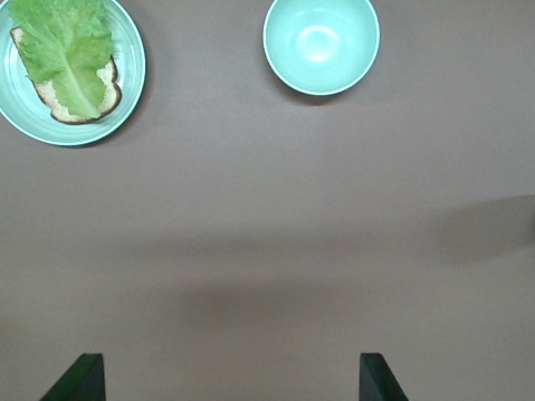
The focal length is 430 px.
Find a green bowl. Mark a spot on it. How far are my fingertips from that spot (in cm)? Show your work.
Where the fingertips would meet: at (233, 362), depth ≈ 16.4 cm
Green bowl: at (322, 35), depth ≈ 53.7 cm
Ahead = object depth − fingertip depth = 53.7 − 16.4 = 37.3 cm
Right of the fingertips ≈ 8.7 cm
Down from the fingertips ≈ -26.6 cm
Straight-line distance = √(ahead² + right² + down²) = √(37.3² + 8.7² + (-26.6)²) = 46.6 cm
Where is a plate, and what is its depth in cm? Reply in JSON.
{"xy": [15, 96], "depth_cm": 54.1}
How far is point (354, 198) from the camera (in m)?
0.57
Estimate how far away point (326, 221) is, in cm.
57.7
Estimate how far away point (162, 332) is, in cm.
59.3
